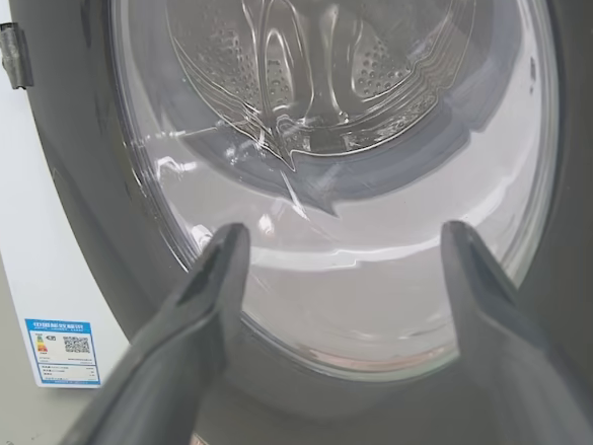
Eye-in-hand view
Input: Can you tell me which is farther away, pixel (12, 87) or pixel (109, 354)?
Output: That's pixel (109, 354).
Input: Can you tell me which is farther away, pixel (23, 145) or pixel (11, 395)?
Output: That's pixel (11, 395).
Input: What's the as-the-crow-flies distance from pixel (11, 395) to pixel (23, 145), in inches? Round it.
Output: 15 in
